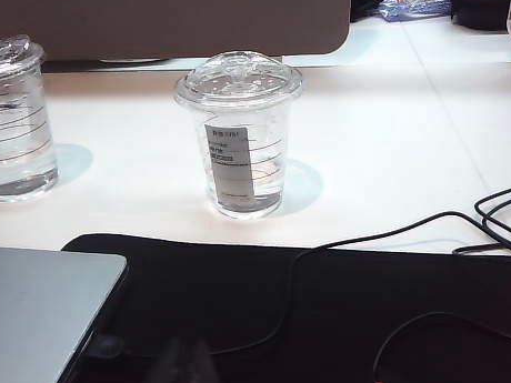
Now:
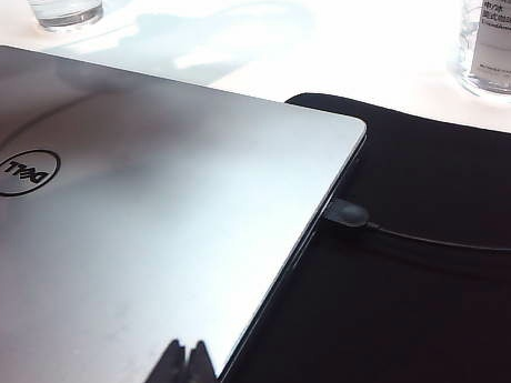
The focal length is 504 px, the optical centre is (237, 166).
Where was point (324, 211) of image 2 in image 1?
[85, 349]
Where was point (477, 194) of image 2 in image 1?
[218, 304]
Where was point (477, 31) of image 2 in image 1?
[212, 168]
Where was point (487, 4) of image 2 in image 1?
[212, 149]
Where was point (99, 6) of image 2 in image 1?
out of view
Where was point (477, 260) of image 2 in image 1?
[213, 363]
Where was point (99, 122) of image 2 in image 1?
out of view
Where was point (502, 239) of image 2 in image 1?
[234, 340]
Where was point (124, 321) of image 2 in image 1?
out of view
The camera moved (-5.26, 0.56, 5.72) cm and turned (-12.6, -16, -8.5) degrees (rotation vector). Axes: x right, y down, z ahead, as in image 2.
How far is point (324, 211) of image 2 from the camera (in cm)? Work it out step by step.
In image 1: (85, 349)
Lens distortion: small
With the camera's turn undone = (85, 349) rotated by (12.6, 16, 8.5) degrees = (219, 213)
Parallax in x = 219 - 324 = -105 px
Pixels from centre = 219 - 237 = -18 px
Depth = (focal length * move right - pixels from centre * move ahead) / parallax = (504 * (-5.26) - (-18) * 5.72) / (-105) = (-2651.04 - (-102.96)) / (-105) = -2548.08 / (-105) = 24.3 cm
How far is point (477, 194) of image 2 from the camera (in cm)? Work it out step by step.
In image 1: (218, 304)
Lens distortion: small
With the camera's turn undone = (218, 304) rotated by (12.6, 16, 8.5) degrees = (347, 198)
Parallax in x = 347 - 477 = -130 px
Pixels from centre = 347 - 237 = 110 px
Depth = (focal length * move right - pixels from centre * move ahead) / parallax = (504 * (-5.26) - 110 * 5.72) / (-130) = (-2651.04 - 629.2) / (-130) = -3280.24 / (-130) = 25.2 cm
